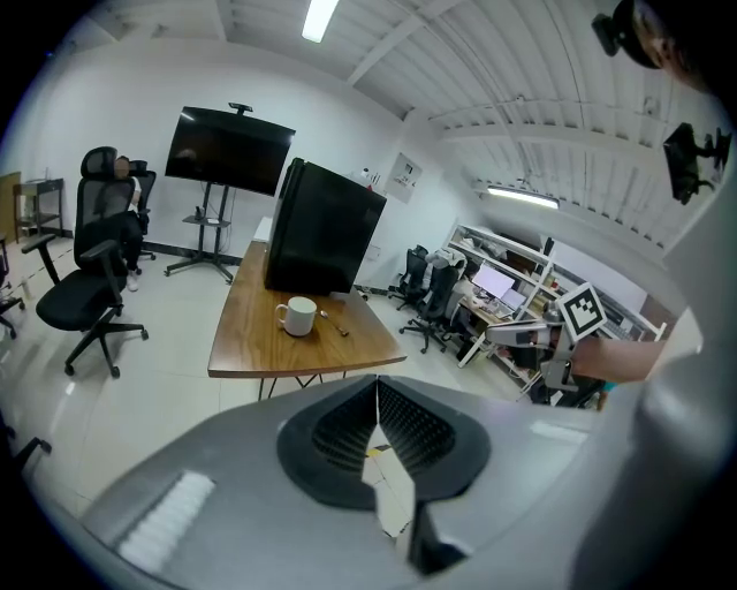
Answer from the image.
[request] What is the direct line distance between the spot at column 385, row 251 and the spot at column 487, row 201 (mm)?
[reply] about 2955 mm
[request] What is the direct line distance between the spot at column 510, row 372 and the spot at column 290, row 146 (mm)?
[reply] about 4315 mm
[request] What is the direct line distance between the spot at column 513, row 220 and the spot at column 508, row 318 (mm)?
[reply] about 2612 mm
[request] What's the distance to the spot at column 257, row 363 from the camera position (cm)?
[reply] about 34.9 cm
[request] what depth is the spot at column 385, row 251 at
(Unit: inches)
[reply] about 104.5 in
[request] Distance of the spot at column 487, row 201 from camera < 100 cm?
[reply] nope
